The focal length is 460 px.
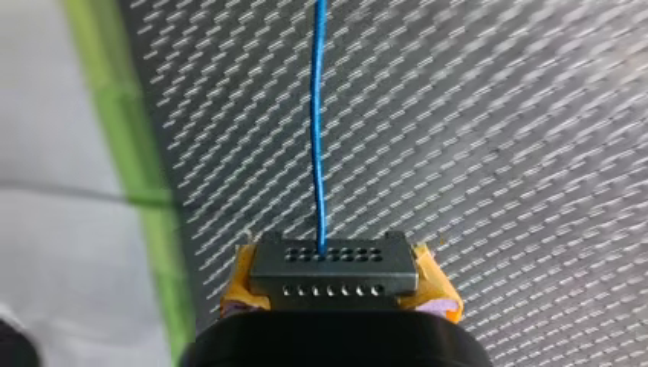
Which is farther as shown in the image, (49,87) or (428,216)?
(49,87)

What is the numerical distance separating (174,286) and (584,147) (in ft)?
1.37

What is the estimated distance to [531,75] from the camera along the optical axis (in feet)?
1.03

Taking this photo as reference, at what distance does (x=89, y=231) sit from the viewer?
19.91 inches

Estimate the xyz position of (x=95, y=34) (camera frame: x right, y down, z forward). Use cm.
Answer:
(-18.9, -13.2, 37.8)

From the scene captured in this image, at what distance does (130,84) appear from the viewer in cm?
39.5

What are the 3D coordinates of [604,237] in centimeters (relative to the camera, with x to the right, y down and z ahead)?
(21.6, 3.2, 35.9)

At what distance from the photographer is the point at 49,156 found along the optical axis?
0.46 metres

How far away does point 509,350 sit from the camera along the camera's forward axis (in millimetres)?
440

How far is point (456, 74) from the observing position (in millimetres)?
324

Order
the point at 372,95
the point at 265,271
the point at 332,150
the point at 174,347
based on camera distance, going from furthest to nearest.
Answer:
the point at 174,347, the point at 332,150, the point at 372,95, the point at 265,271

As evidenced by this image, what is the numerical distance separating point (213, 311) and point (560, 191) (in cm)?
37.1

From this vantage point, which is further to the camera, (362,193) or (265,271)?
(362,193)

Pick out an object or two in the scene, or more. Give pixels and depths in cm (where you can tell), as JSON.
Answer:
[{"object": "cable", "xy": [317, 138]}, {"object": "dark grey connector", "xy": [333, 265], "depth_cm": 11.6}]

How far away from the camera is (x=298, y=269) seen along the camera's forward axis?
11.5 centimetres

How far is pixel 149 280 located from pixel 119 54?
25.5cm

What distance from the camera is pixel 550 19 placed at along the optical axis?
29.4 centimetres
